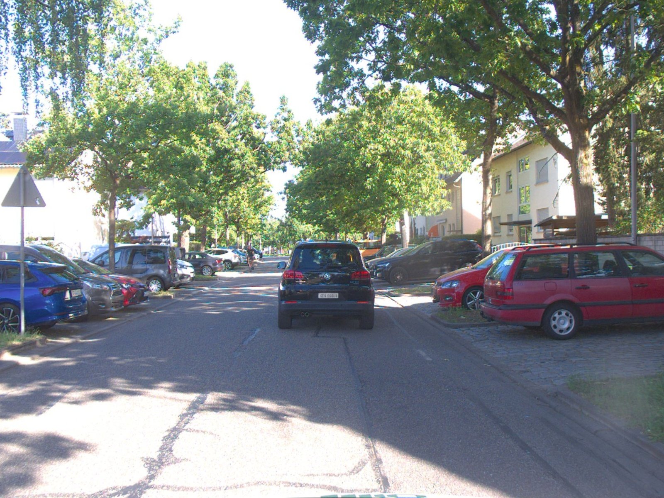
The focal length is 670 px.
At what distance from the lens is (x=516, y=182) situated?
44.2 metres

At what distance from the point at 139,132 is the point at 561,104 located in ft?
42.7

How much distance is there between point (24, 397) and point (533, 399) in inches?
238

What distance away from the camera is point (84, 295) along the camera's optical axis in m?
13.9

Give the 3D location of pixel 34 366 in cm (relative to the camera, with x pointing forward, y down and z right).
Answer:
(1074, 179, -475)

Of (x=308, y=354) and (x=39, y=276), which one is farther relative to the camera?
(x=39, y=276)

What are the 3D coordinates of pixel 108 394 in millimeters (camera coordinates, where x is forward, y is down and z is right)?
(7823, 1605, -2600)

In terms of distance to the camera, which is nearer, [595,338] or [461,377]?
[461,377]

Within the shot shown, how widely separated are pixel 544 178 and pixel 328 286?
101 feet

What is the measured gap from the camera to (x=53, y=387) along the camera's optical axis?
8.63 meters

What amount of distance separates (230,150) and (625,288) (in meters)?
33.0

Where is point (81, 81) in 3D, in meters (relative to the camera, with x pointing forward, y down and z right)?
(13.45, -3.19, -5.02)

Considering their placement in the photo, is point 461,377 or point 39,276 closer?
point 461,377

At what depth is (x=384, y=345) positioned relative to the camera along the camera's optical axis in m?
11.2

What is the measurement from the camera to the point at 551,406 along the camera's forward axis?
7.00 metres

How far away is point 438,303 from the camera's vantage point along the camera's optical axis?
667 inches

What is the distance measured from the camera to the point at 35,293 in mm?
12926

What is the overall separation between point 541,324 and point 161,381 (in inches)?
239

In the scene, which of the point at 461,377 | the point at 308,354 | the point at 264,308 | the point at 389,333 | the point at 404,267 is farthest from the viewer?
the point at 404,267

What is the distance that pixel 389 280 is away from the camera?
2734 centimetres

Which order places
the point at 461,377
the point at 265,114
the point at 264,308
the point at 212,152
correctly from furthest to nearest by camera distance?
the point at 212,152
the point at 265,114
the point at 264,308
the point at 461,377

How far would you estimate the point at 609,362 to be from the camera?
8.92 m

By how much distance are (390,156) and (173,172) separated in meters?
19.6
